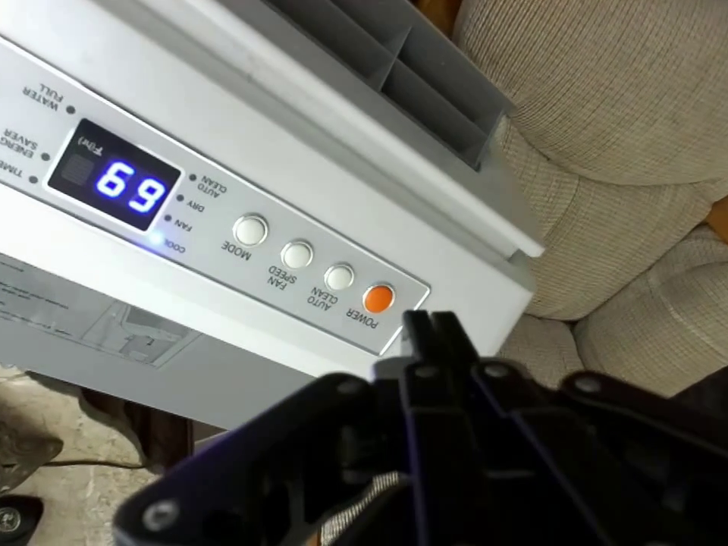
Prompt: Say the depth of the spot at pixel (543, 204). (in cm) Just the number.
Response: 73.6

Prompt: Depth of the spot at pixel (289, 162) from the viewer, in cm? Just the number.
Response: 23.5

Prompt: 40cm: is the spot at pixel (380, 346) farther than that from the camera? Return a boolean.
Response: False

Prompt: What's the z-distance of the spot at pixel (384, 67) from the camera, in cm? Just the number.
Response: 26.9

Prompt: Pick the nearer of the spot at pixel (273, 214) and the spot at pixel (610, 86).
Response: spot at pixel (273, 214)

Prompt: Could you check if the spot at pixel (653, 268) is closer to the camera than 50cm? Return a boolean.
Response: False

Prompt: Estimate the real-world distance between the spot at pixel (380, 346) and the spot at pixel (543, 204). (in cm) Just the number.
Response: 50.6

